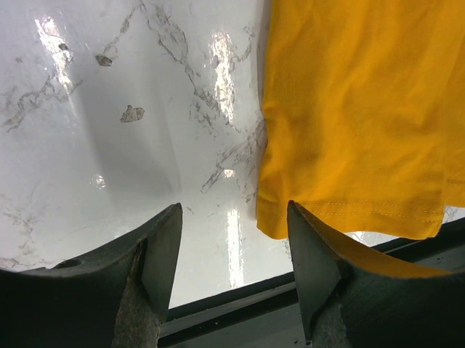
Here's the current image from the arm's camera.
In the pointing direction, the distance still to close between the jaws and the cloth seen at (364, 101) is 0.044 meters.
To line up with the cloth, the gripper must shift right.
